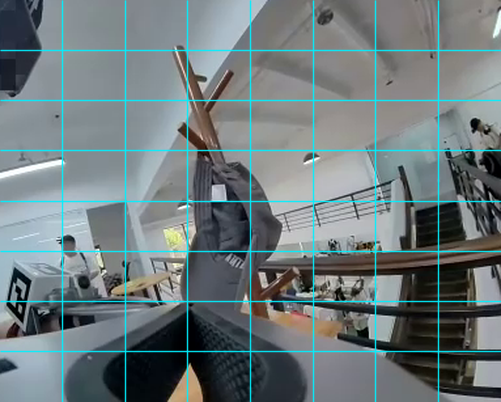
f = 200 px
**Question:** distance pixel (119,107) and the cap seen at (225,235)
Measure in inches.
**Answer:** 141.0

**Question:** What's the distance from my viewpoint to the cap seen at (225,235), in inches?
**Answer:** 12.7

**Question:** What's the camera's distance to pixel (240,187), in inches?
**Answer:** 12.2

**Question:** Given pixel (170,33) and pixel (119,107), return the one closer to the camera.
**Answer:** pixel (170,33)

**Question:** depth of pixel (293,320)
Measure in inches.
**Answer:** 34.9

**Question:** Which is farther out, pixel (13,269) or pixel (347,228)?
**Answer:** pixel (347,228)

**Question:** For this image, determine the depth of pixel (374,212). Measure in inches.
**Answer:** 230.9

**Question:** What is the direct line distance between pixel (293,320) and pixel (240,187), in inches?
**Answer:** 33.6

